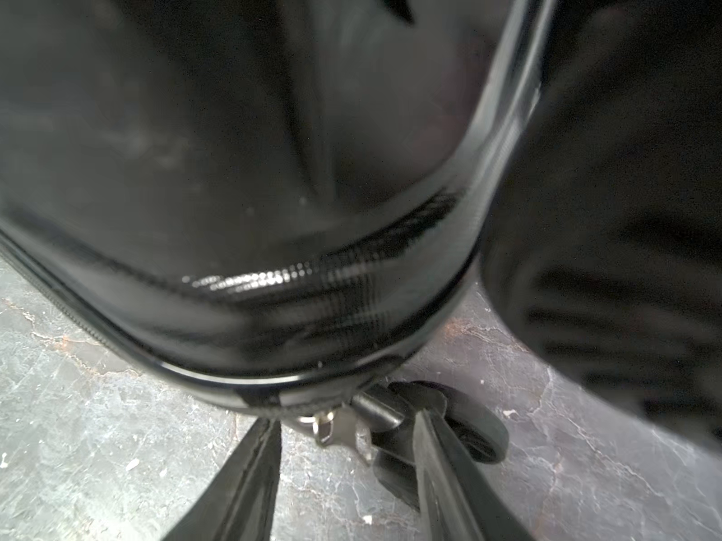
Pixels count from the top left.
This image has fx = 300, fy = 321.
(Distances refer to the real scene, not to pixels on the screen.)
As the crow flies, the spot at pixel (556,378) to the spot at pixel (335,494) is 14.6 cm.
Between the spot at pixel (113,474) and the spot at pixel (256,430), the distance is 15.2 cm.
The spot at pixel (523,466) is at a depth of 16.8 cm.
Along the camera's viewing axis, the spot at pixel (556,378) is 19.4 cm out.
Between the spot at pixel (212,492) and the spot at pixel (339,473), the one that lies farther from the camera is the spot at pixel (339,473).
The spot at pixel (113,474) lies at roughly 16.4 cm from the camera.
When the spot at pixel (256,430) and the spot at pixel (335,494) are compared by camera distance, the farther is the spot at pixel (335,494).
The distance separating the spot at pixel (339,473) and the spot at pixel (523,466) is roughly 9.8 cm.
